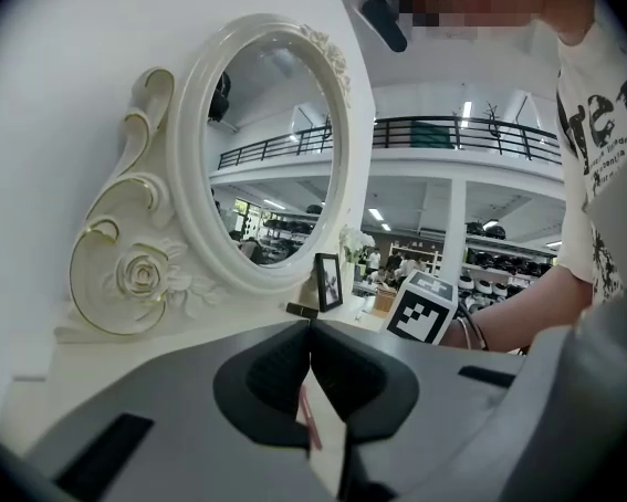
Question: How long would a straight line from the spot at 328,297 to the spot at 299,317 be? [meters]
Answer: ~0.119 m

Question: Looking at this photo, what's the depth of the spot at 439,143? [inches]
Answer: ~92.1 in

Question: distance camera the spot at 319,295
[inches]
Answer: ~17.2 in

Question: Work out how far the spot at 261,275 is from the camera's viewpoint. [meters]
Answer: ~0.301 m

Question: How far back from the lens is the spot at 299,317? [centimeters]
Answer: ~37.0 cm

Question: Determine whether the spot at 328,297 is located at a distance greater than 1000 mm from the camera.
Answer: no

